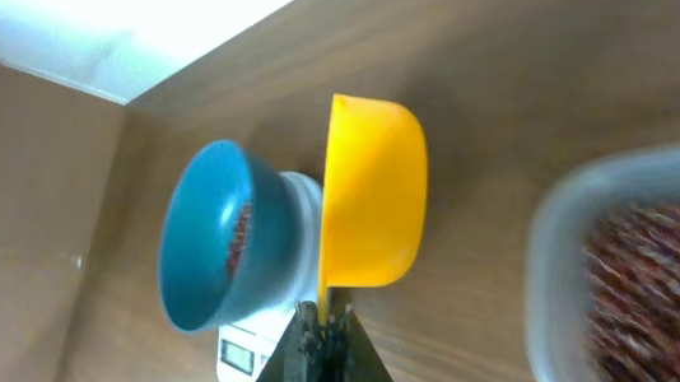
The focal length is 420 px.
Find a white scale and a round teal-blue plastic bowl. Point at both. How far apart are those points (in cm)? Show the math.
White scale: at (248, 338), depth ≈ 40.8 cm
Round teal-blue plastic bowl: at (228, 180), depth ≈ 42.7 cm
Difference across the image ≈ 15.8 cm
Depth difference = 42.7 - 40.8 = 1.9 cm
Straight-line distance = √(difference across the image² + depth difference²) = √(15.8² + 1.9²) = 15.9 cm
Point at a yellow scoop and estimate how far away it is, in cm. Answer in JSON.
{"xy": [376, 173], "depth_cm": 10.6}
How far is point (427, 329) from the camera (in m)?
0.29
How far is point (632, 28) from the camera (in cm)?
24.5
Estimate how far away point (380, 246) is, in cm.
10.5
